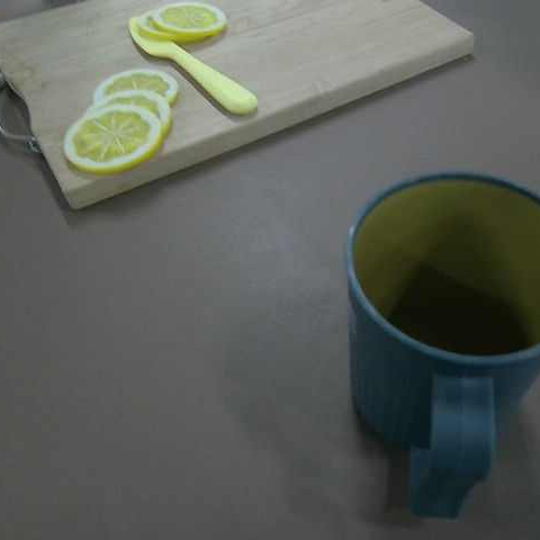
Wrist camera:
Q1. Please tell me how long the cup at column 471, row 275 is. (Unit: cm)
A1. approximately 11.6 cm

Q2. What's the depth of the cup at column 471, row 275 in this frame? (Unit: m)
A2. approximately 0.231 m

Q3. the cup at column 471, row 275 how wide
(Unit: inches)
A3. approximately 2.7 in

